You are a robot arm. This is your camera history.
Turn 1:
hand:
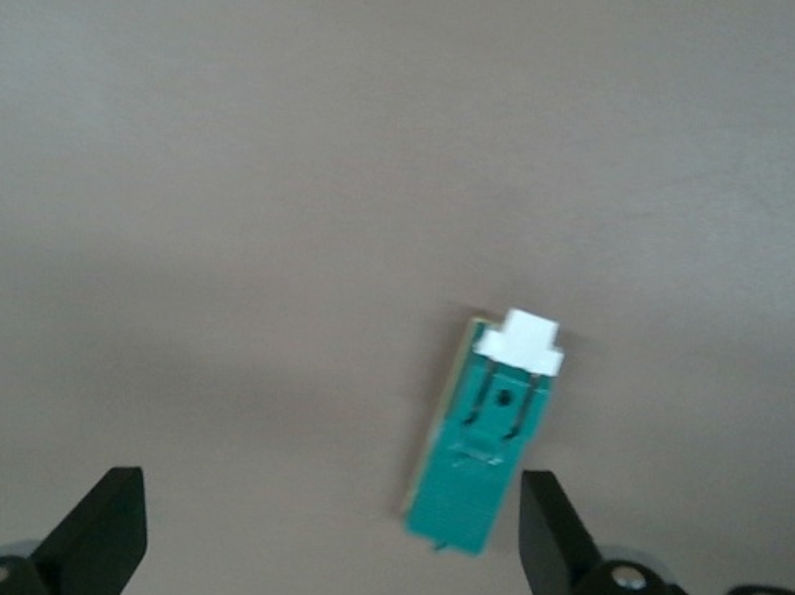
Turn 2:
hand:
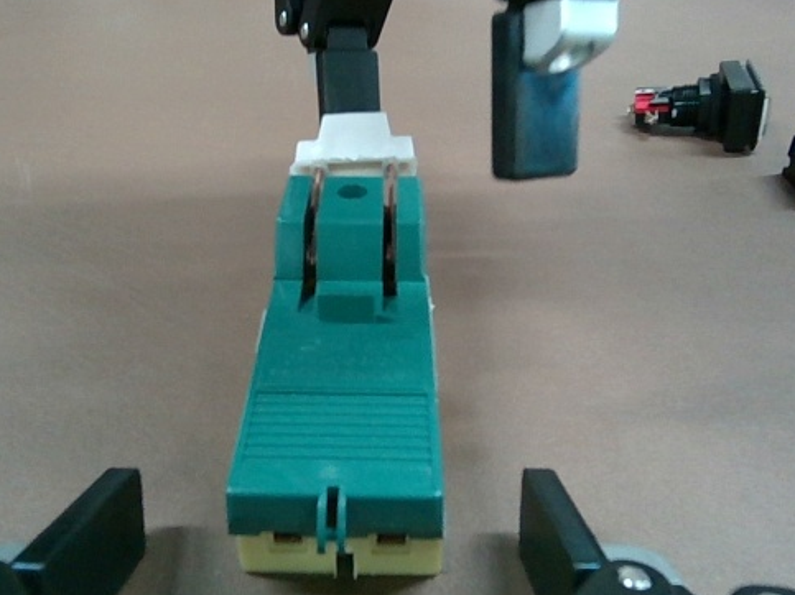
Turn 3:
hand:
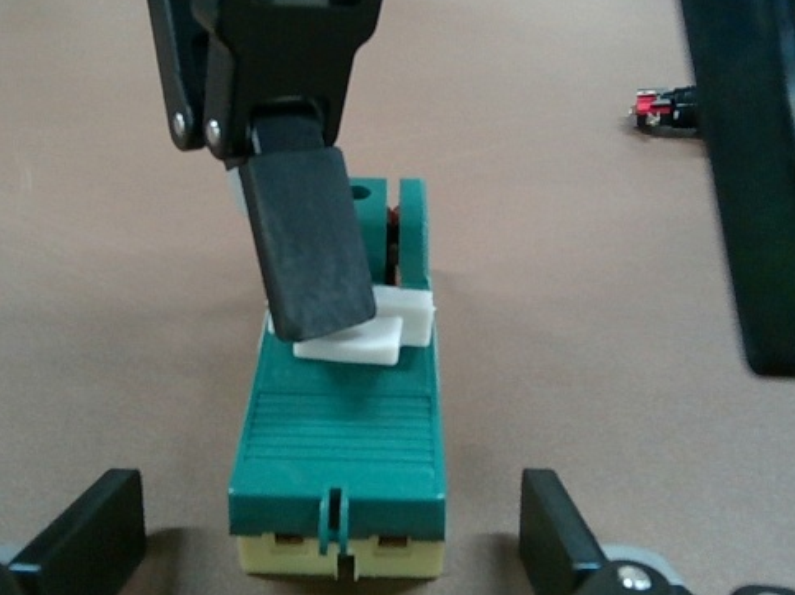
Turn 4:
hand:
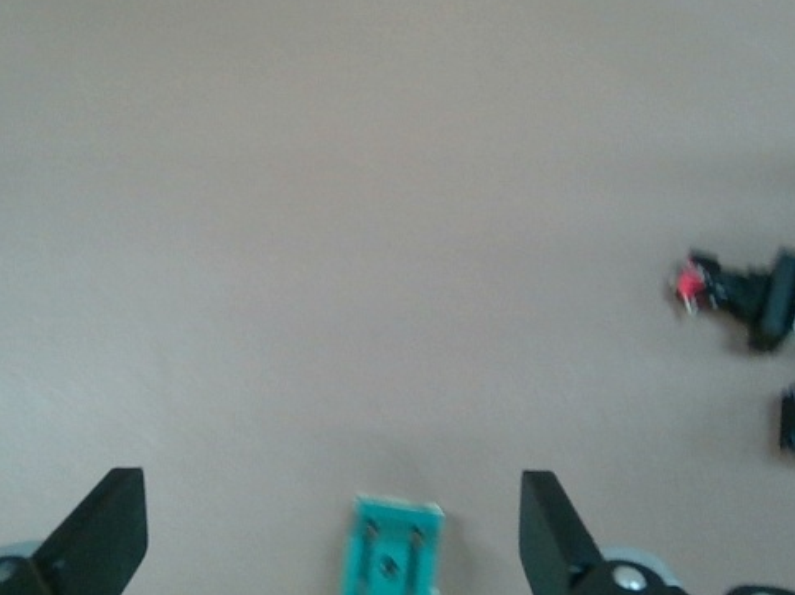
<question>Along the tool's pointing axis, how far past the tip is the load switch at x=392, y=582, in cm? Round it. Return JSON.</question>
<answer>{"result_cm": 11}</answer>
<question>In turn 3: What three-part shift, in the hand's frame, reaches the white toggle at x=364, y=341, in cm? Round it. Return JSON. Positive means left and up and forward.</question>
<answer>{"left_cm": -1, "up_cm": 5, "forward_cm": -2}</answer>
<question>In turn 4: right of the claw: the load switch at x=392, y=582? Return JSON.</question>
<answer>{"result": true}</answer>
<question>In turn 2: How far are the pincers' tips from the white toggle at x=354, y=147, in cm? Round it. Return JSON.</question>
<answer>{"result_cm": 11}</answer>
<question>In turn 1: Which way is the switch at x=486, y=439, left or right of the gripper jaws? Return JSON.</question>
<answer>{"result": "right"}</answer>
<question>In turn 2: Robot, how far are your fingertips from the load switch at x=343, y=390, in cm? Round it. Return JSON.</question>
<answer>{"result_cm": 4}</answer>
